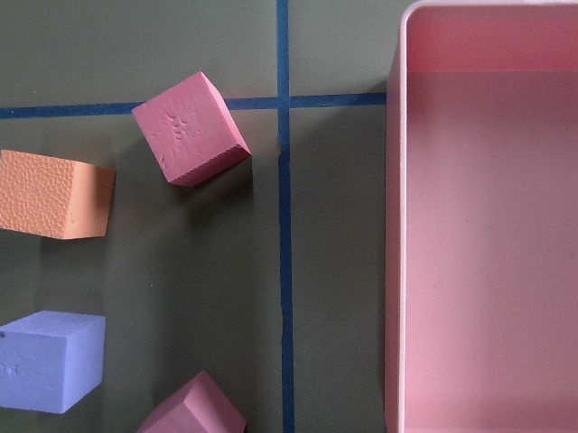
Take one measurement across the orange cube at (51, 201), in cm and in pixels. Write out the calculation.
Real span ≈ 5.9 cm
Edge pixels: (46, 236), (59, 158)
Span in the image = √((59 - 46)² + (236 - 158)²) = 79 px
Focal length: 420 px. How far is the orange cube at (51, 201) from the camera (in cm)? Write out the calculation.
Depth = focal length · real span / span in the image = 420 · 5.9 / 79 = 31.4 cm
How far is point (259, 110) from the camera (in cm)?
36.1
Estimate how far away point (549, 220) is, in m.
0.343
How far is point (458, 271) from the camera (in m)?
0.349
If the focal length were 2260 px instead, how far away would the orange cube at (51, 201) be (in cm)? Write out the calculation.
Depth = focal length · real span / span in the image = 2260 · 5.9 / 79 = 168.8 cm
